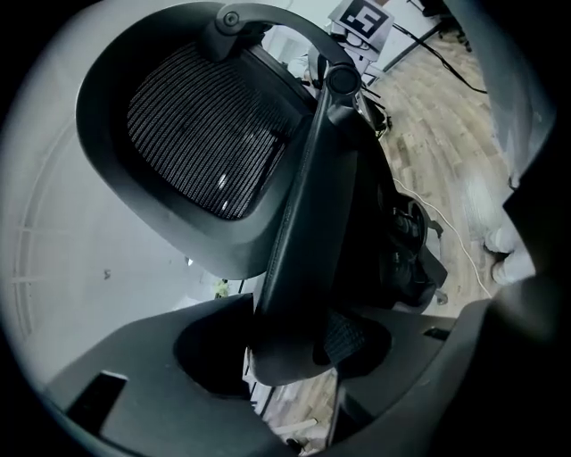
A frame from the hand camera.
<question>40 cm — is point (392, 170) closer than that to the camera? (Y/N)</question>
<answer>N</answer>
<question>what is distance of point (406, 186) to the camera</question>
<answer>About 86.1 cm from the camera.</answer>
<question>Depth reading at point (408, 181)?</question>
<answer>Maybe 85.2 cm.</answer>
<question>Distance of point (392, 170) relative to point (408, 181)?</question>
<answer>Roughly 23.7 cm.</answer>
